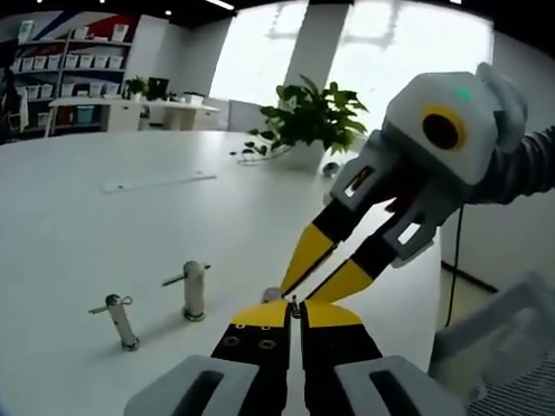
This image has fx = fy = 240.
Q: I'd like the distance from the camera to the surface at (120,199). Give it in centimeters.
A: 37.5
Q: I'd like the distance from the camera to the surface at (152,352). Give it in centimeters.
A: 16.2
Q: I'd like the distance from the camera to the surface at (389,105). Give it in centimeters.
A: 12.4
Q: I'd like the distance from the camera to the surface at (337,81). Give it in centimeters.
A: 244.8
Q: I'd like the distance from the camera to the surface at (461,100). Give it in centimeters.
A: 8.2
Q: I'd like the distance from the camera to the surface at (196,64). Give it in centimeters.
A: 420.7
Q: i need the depth for the surface at (322,63)
Give it in centimeters.
A: 245.3
